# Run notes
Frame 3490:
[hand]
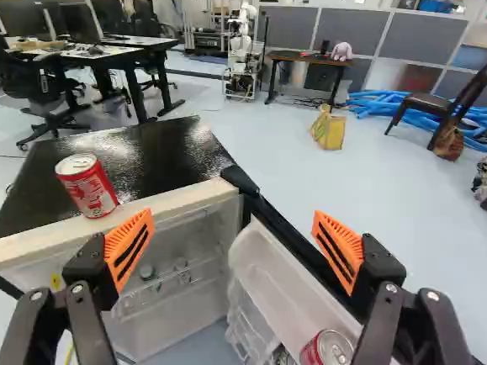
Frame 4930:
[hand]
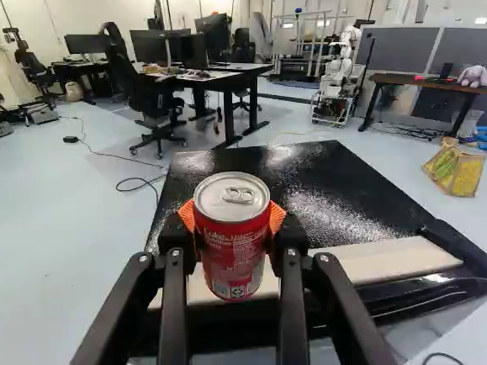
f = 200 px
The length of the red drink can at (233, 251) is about 0.112 metres.
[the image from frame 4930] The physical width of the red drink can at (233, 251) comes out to 0.045 metres.
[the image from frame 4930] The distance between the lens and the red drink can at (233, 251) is 0.142 metres.
